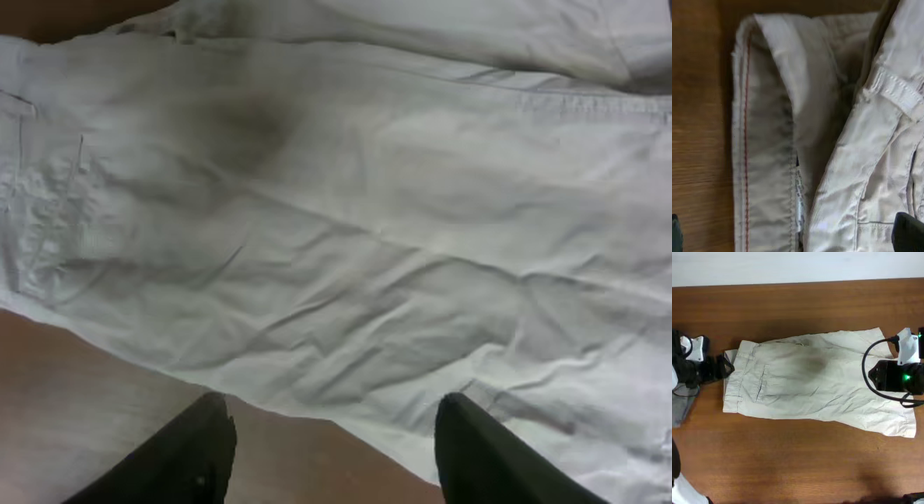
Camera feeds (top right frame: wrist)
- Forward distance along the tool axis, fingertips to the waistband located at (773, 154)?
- ~6.2 cm
